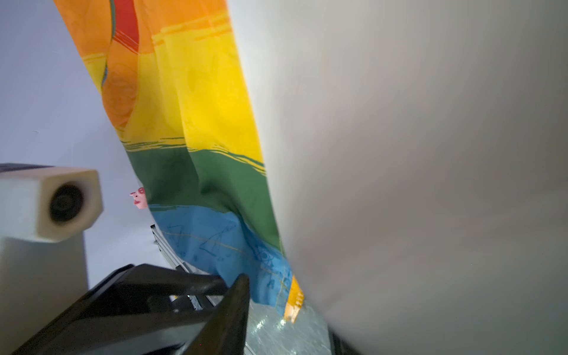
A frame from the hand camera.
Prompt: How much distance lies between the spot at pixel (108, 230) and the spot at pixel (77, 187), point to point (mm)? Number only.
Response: 542

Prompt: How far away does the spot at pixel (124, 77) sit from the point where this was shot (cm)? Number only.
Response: 13.1

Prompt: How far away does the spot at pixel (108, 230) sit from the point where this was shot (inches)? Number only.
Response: 20.0

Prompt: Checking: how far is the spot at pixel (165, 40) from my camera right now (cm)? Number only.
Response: 8.7

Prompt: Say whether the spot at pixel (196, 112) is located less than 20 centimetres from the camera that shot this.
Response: yes

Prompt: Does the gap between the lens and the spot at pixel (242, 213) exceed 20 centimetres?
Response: no

